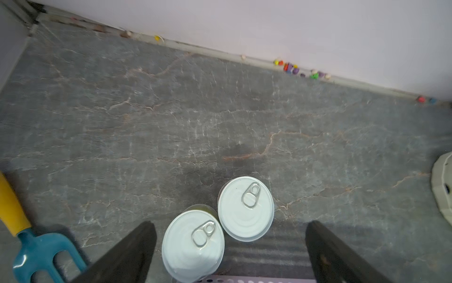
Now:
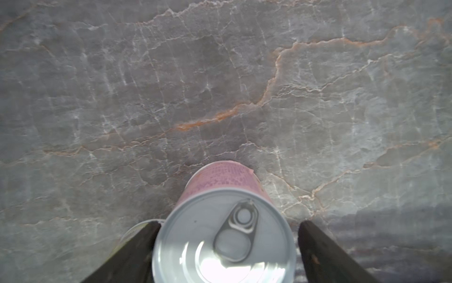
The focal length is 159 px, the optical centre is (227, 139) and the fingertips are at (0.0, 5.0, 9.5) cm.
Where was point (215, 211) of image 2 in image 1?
[244, 185]
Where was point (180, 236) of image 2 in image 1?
[231, 192]
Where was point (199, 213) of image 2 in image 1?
[236, 186]
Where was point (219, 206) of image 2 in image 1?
[246, 183]
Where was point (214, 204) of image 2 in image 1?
[242, 183]
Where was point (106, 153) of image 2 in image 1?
[186, 164]
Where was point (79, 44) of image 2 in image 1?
[188, 116]
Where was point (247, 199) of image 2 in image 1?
[256, 182]
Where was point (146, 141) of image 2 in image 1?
[206, 162]
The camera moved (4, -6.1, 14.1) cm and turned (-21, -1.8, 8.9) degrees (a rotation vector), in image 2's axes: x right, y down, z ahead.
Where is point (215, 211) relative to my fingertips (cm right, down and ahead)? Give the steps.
Match in image 1: (244, 185)
Lens distortion: small
With the camera's turn undone = (244, 185) rotated by (21, 1.8, -8.9) degrees = (251, 122)
Shift in y = 122 − 211 = -89 px
Pixels from centre = 122 − 139 = -17 px
Depth = (focal length × move down − pixels from centre × move ahead) / shift = (159 × (-6.1) − (-17) × 14.1) / (-89) = (-969.9 − (-239.7)) / (-89) = -730.2 / (-89) = 8.2 cm
Right of the camera ≈ -0.7 cm
Down from the camera ≈ 3.5 cm
Offset = (right, down, depth) − fingertips = (-0.7, 3.5, 8.2) − (0.0, 5.0, 9.5) = (-0.7, -1.5, -1.3) cm
Would closing now pinch that exact spot? no
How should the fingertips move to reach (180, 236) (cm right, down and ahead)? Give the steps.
Match in image 1: (231, 192)
Lens distortion: small
With the camera's turn undone = (231, 192) rotated by (21, 1.8, -8.9) degrees = (239, 131)
Shift in y = 131 − 236 = -105 px
Pixels from centre = 131 − 139 = -8 px
Depth = (focal length × move down − pixels from centre × move ahead) / shift = (159 × (-6.1) − (-8) × 14.1) / (-105) = (-969.9 − (-112.8)) / (-105) = -857.1 / (-105) = 8.2 cm
Right of the camera ≈ -2.4 cm
Down from the camera ≈ 4.7 cm
Offset = (right, down, depth) − fingertips = (-2.4, 4.7, 8.2) − (0.0, 5.0, 9.5) = (-2.4, -0.3, -1.3) cm
Would closing now pinch that exact spot? maybe
